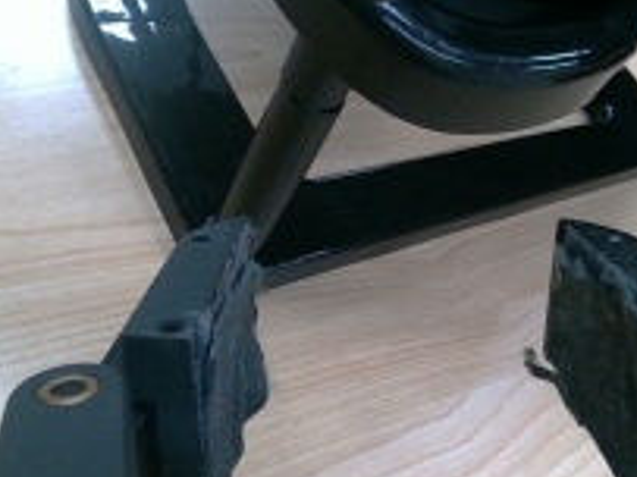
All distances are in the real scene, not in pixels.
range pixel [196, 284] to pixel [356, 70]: 0.068 m
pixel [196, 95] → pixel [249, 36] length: 0.057 m
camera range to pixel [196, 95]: 0.231 m
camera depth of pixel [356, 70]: 0.137 m
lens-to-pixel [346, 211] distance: 0.229 m
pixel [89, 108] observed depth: 0.225 m
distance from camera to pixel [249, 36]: 0.276 m
